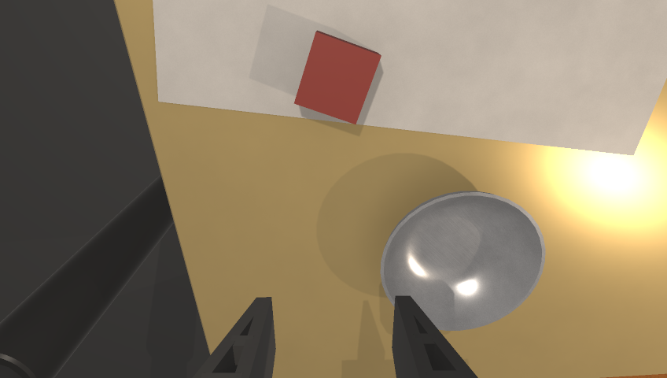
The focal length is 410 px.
point x=373, y=351 depth value	45.6 cm
distance from camera to the bowl seen at x=464, y=258	40.2 cm
the block seen at x=337, y=77 camera range	31.0 cm
distance camera to point x=8, y=148	101.0 cm
distance camera to point x=375, y=63	30.5 cm
